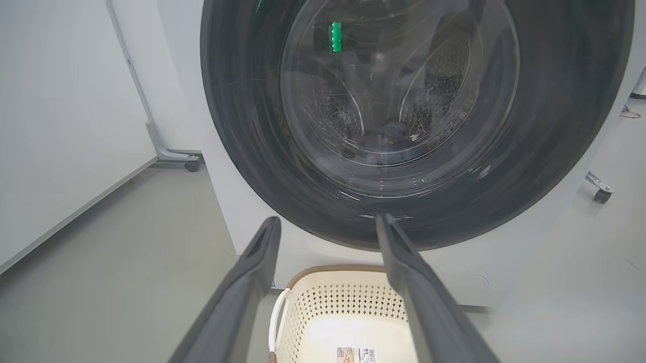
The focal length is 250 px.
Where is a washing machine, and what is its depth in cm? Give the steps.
Pixel: (422, 110)
Edge pixels: (203, 153), (594, 153)
Size in pixels = 594 - 203 = 391 px
True size ≈ 57.8 cm
Distance from the camera = focal length * true size / size in pixels = 250 * 57.8 / 391 = 37.0 cm
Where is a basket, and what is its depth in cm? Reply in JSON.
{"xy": [339, 311], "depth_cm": 53.7}
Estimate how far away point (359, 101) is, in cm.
37.3
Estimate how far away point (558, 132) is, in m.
0.289
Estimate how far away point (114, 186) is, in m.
0.852
